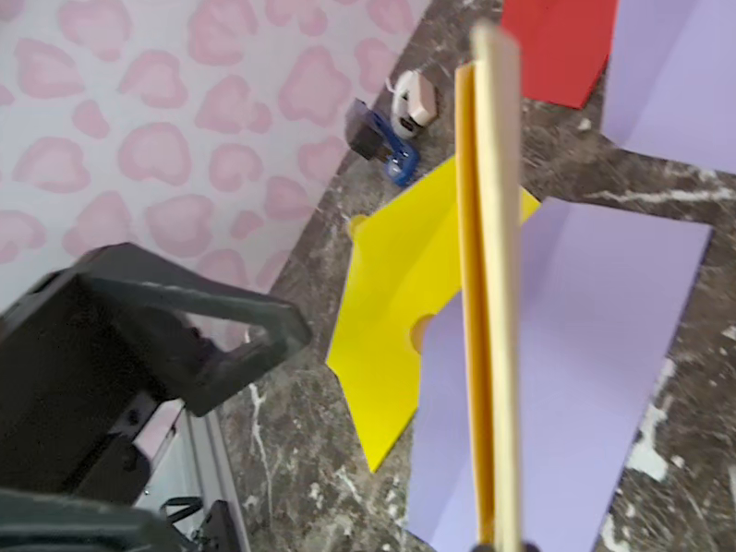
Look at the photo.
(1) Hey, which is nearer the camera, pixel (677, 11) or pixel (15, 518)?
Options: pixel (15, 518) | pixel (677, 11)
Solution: pixel (15, 518)
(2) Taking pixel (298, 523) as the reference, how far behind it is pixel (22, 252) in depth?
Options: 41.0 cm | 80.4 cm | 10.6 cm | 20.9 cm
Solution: 20.9 cm
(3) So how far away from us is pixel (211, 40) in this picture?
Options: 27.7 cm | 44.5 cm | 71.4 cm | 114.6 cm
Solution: 71.4 cm
